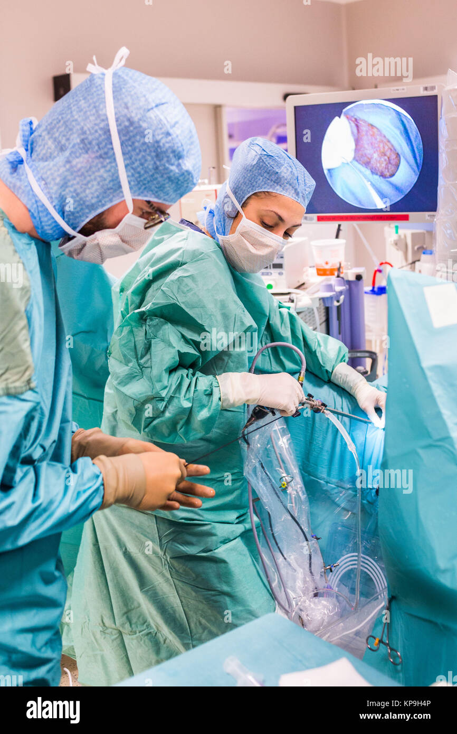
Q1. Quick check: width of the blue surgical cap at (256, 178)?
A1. 0.7ft.

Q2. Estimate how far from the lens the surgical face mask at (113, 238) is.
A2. 5.3ft.

